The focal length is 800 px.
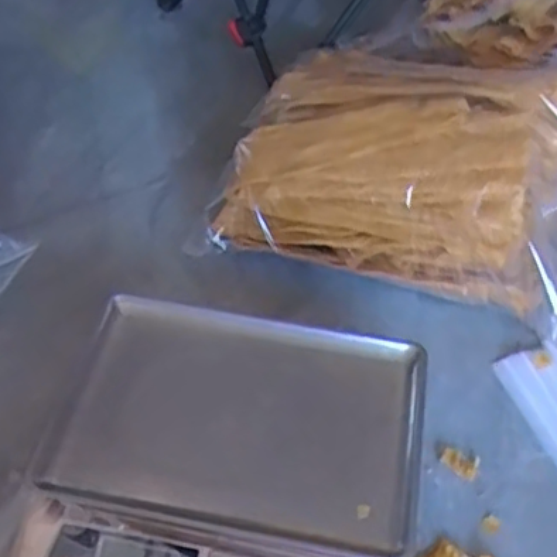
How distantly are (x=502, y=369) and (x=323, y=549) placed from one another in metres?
0.335

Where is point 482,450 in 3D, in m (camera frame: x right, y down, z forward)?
(0.210, 0.177, 0.828)

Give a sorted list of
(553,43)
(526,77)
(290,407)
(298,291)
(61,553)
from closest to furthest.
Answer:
(61,553) < (290,407) < (526,77) < (298,291) < (553,43)

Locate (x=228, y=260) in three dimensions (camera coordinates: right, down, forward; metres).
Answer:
(-0.061, -0.021, 0.966)

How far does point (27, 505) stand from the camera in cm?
67.5

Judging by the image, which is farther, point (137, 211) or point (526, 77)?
point (137, 211)

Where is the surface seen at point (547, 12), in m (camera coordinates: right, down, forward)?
(0.345, -0.342, 1.057)

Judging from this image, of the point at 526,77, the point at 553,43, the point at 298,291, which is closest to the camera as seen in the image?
the point at 526,77

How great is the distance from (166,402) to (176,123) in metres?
0.550

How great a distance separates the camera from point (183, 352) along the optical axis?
2.516 ft

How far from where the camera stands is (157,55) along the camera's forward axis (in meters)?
1.283

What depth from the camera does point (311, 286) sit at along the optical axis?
0.944 metres

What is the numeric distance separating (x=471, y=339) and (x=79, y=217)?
505mm

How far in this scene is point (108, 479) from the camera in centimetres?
68.4

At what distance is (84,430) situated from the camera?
0.697 m

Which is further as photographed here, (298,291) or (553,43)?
(553,43)

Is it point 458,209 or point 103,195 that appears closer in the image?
point 458,209

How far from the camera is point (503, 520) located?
78.7cm

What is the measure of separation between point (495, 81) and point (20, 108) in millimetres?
601

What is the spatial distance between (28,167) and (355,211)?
436 mm

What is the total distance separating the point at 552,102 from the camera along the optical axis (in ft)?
2.723

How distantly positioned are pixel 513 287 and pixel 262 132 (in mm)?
344

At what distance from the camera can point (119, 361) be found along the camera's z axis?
0.739 m
